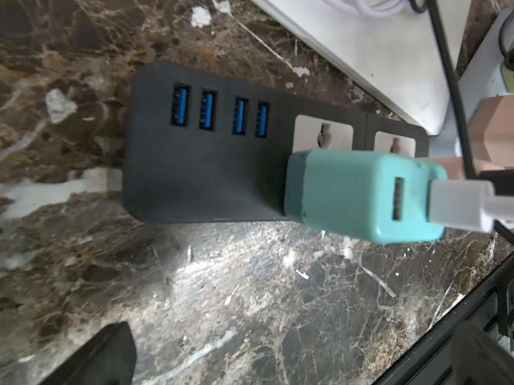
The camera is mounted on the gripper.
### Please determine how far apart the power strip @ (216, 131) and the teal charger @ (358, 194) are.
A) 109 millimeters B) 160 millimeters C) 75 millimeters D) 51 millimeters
D

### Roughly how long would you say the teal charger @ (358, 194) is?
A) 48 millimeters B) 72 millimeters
A

